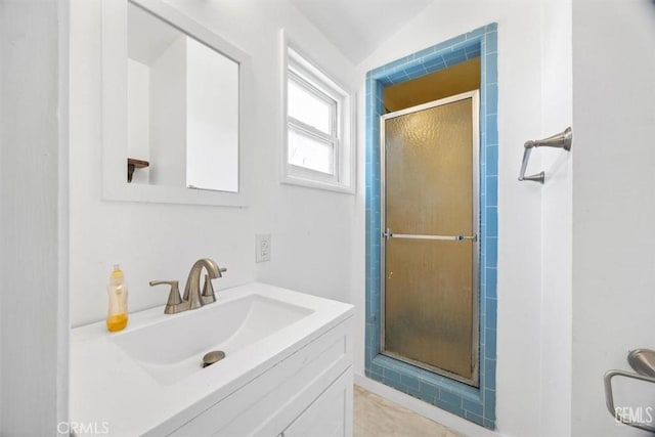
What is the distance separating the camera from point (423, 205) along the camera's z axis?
5.18ft

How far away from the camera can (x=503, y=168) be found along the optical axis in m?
1.27

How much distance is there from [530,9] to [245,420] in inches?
75.4

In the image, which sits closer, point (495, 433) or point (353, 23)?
point (495, 433)

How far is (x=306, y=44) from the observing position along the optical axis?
1.41 m

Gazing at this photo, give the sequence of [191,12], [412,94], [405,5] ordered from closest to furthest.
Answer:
[191,12]
[405,5]
[412,94]

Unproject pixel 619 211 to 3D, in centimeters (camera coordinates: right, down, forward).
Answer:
(70, -2, 60)

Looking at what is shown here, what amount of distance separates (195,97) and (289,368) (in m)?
0.96

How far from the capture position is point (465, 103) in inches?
57.0

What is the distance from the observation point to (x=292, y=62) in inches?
55.2

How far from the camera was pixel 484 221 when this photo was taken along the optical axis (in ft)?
4.31

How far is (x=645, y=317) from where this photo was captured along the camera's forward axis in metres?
0.57

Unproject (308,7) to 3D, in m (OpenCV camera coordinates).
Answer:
(-0.10, -1.15, 1.35)

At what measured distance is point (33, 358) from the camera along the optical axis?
212 mm

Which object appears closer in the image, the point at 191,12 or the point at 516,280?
the point at 191,12

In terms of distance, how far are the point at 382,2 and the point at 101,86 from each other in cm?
146

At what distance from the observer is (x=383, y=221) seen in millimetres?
1732

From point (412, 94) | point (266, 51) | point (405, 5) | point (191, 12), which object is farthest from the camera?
point (412, 94)

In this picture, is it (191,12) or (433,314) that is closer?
(191,12)

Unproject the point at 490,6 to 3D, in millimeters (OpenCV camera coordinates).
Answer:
(846, -1099, 1289)

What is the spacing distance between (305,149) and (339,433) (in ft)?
4.47

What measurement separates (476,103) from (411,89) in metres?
1.24

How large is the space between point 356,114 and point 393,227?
86cm
